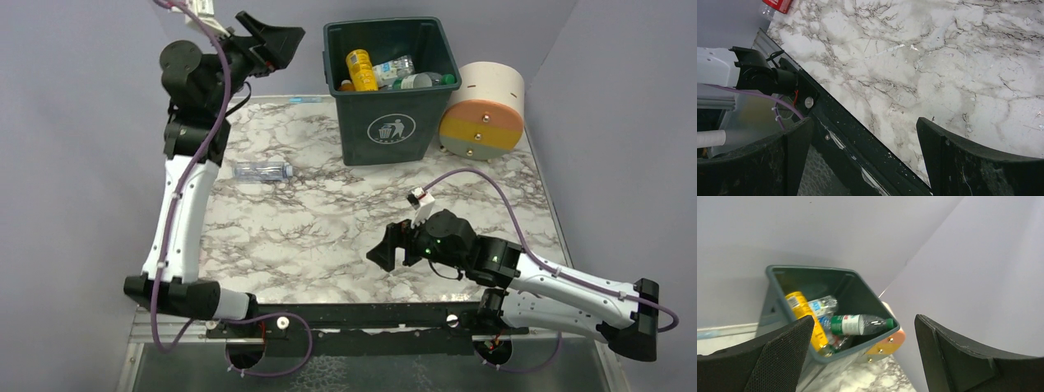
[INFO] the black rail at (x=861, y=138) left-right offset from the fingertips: 1.4 centimeters to the left.
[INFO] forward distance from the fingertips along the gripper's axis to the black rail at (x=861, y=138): 8.6 centimeters.
